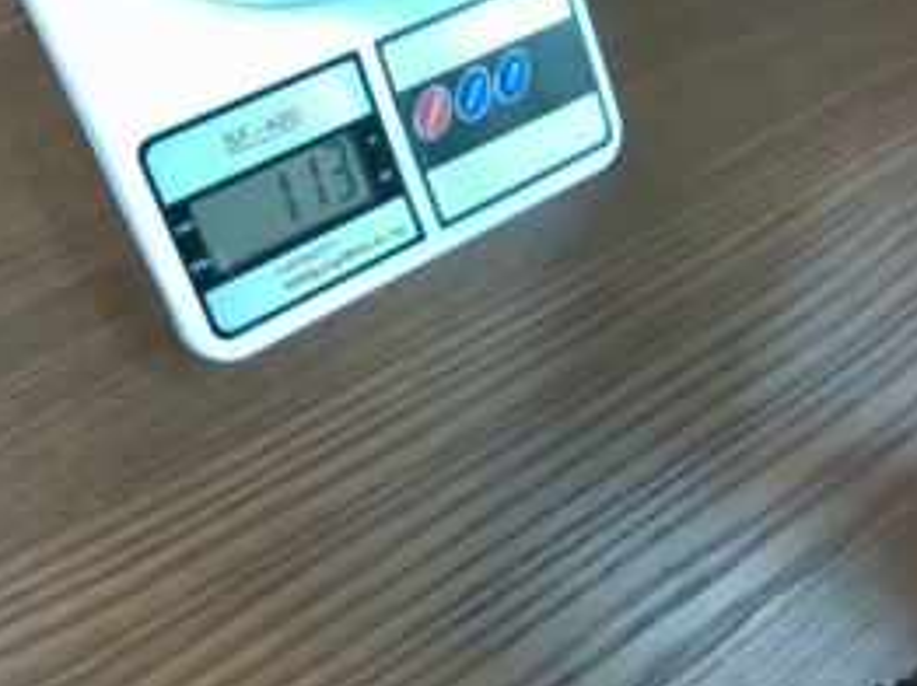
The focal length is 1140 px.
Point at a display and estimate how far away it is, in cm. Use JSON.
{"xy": [309, 190], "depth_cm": 30.1}
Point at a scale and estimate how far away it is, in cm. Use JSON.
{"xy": [330, 124], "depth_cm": 30.2}
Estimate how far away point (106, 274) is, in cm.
29.6
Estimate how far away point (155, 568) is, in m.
0.30
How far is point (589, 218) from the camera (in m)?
0.36
